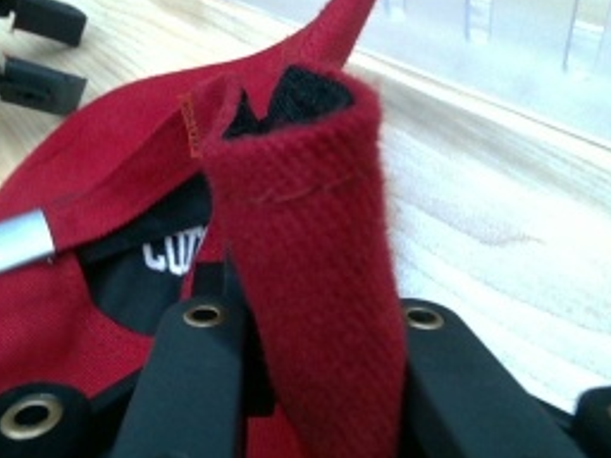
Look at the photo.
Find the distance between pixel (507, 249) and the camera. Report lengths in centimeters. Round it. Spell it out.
Nineteen centimetres.
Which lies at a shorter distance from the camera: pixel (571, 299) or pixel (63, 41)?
Pixel (571, 299).
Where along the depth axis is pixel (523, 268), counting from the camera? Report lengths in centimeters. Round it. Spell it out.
Nineteen centimetres.
